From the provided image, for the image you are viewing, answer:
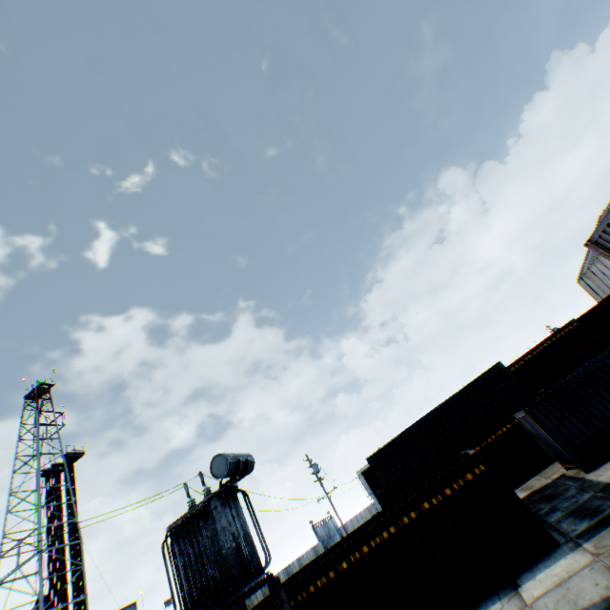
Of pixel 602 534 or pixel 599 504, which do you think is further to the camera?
pixel 599 504

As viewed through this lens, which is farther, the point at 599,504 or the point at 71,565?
the point at 71,565

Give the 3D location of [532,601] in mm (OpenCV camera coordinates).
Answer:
(5555, 7255, 7453)

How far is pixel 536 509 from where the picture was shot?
12.7m

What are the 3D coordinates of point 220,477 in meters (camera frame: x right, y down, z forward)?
(-2.89, 5.89, 10.44)

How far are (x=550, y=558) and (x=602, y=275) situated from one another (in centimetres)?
4996

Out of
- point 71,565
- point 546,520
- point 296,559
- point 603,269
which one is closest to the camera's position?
point 546,520

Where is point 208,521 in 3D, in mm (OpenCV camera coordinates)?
(-3259, 7304, 10273)

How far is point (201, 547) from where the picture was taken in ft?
31.0

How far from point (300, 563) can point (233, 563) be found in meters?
48.0

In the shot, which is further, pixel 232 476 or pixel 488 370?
pixel 488 370

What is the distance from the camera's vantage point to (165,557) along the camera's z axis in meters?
10.3

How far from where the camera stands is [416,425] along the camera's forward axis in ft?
74.1

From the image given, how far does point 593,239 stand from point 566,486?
33.8 ft

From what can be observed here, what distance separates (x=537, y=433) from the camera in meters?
14.8

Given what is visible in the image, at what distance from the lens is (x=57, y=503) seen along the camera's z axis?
31859 mm

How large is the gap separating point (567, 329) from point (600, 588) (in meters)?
28.4

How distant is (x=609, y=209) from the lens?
879 centimetres

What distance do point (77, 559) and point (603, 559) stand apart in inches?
1707

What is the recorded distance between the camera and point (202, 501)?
10.5 metres

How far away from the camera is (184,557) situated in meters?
10.1

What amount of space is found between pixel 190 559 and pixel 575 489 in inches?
572

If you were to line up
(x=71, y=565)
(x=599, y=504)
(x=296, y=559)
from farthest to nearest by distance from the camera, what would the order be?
(x=296, y=559), (x=71, y=565), (x=599, y=504)
